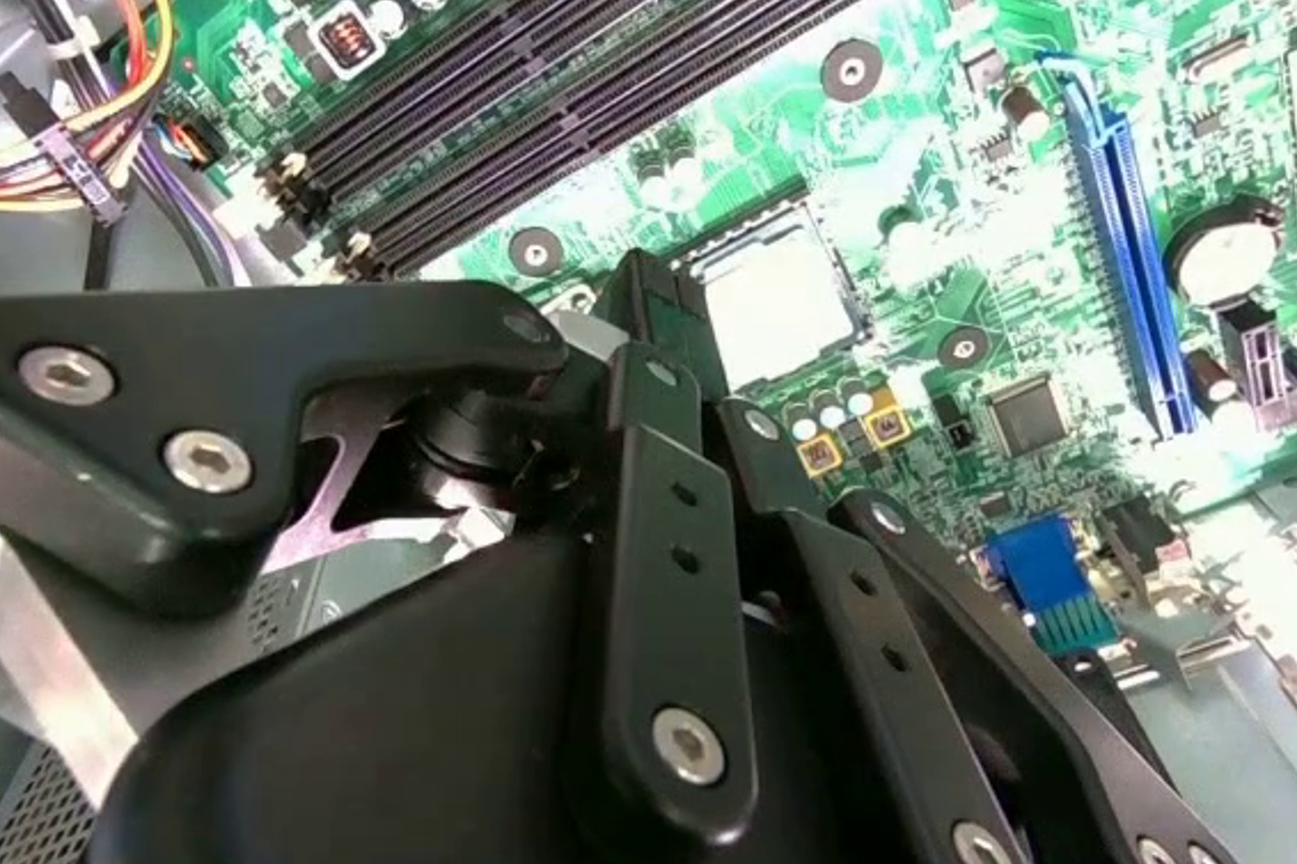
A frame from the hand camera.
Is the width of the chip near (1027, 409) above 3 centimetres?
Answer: no
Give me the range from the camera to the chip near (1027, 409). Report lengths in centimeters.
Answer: 23.0 centimetres
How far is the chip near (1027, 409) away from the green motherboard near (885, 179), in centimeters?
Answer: 7.5 centimetres
